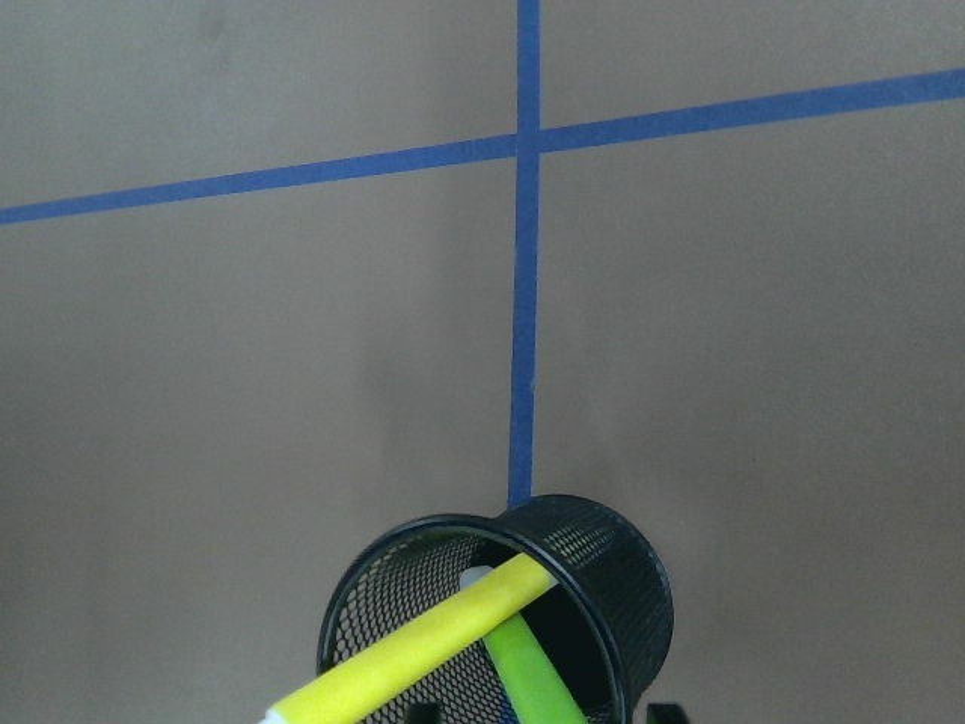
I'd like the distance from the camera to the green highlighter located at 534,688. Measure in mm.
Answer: 197 millimetres.
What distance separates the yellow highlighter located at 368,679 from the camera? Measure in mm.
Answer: 180 millimetres.
